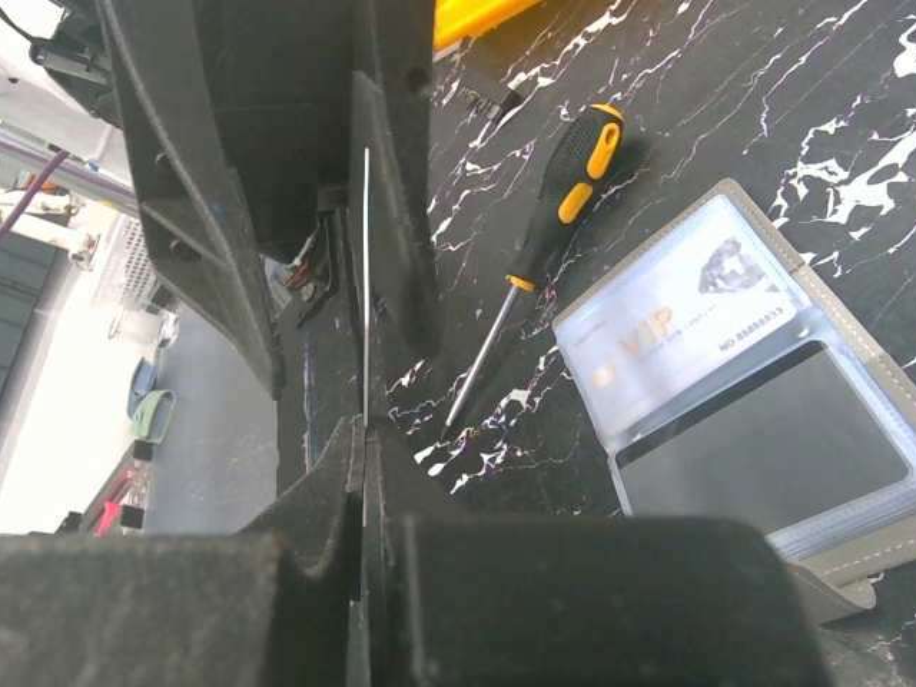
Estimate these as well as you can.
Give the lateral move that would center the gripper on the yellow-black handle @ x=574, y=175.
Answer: 107 mm right
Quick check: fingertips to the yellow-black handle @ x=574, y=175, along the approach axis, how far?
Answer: 191 mm
